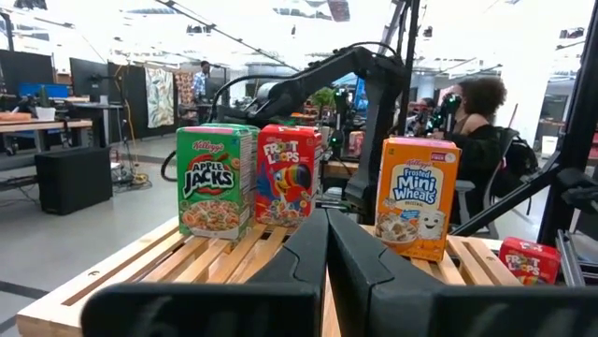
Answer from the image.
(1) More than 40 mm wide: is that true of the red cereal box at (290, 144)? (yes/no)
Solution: Yes
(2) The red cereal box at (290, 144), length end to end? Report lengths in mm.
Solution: 126 mm
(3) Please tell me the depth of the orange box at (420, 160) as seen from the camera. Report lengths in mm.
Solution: 303 mm
